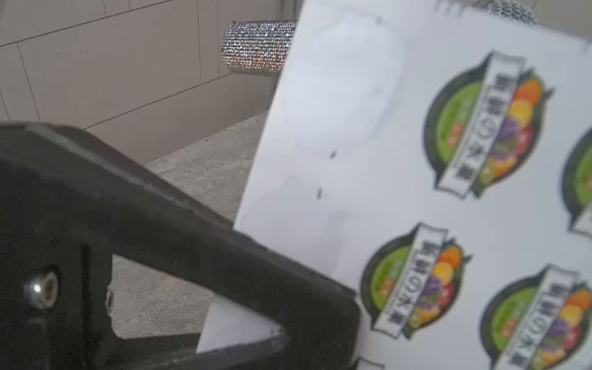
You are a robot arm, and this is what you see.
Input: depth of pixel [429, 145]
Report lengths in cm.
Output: 9.5 centimetres.
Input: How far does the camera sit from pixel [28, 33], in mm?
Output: 515 millimetres.
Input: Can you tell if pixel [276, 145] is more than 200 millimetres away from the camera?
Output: No.
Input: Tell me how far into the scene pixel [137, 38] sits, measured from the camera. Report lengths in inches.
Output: 24.5 inches.
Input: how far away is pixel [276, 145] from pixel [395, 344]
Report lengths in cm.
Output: 4.9 centimetres.
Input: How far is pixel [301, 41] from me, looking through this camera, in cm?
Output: 9.1 centimetres.
